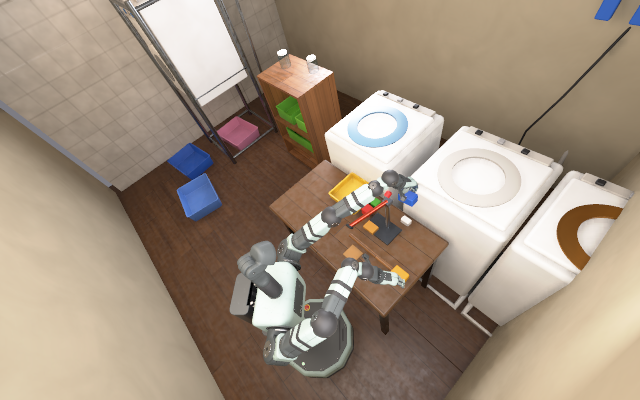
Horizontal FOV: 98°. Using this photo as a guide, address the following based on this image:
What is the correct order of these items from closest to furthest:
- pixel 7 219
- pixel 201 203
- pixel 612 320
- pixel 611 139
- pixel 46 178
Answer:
pixel 612 320, pixel 7 219, pixel 611 139, pixel 46 178, pixel 201 203

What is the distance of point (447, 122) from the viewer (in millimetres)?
2943

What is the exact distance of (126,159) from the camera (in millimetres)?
3584

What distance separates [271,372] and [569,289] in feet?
6.512

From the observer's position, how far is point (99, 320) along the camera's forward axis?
5.257 ft

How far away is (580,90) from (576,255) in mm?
1413

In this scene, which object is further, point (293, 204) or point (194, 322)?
point (194, 322)

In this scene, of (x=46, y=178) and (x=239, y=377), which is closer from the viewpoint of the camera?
(x=239, y=377)

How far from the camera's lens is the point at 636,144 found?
1876mm

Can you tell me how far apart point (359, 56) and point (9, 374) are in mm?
3591

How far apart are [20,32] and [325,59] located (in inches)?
119.90

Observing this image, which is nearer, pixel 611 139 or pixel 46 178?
pixel 611 139

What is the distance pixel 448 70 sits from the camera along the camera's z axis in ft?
8.339

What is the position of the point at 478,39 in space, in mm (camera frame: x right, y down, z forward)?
(1236, -1252, 2179)

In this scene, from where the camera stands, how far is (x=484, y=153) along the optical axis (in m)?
1.559

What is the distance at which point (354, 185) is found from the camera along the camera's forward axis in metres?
2.008

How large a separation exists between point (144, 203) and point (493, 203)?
375.4 cm

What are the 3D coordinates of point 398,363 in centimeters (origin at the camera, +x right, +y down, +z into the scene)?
(57.0, 118.7, 202.9)

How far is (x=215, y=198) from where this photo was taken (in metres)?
3.322

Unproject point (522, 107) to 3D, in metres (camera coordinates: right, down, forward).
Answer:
(1.645, -0.752, 2.271)

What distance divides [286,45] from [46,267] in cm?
394.6

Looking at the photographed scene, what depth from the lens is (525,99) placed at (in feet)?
7.260

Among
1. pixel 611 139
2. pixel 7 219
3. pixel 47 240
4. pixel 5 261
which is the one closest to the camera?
pixel 5 261
